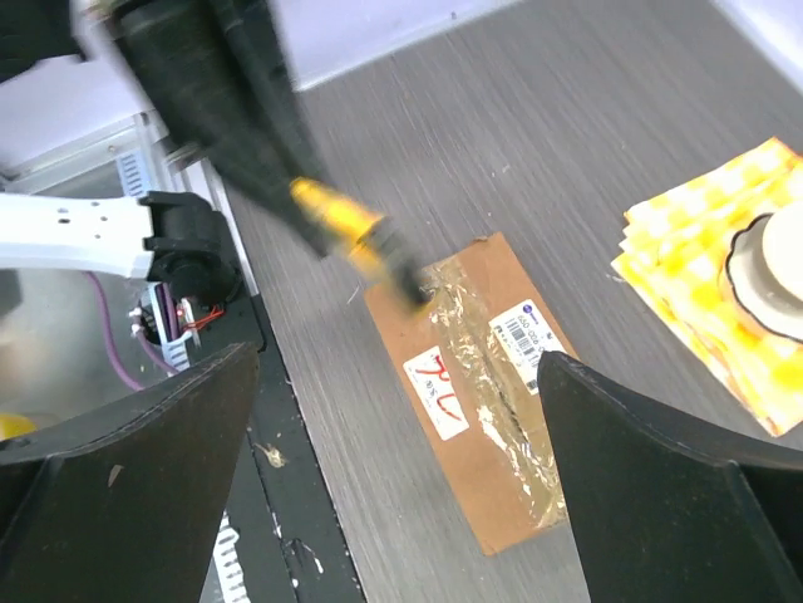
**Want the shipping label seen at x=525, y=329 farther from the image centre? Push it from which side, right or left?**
left

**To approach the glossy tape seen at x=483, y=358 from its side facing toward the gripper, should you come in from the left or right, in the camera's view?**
left

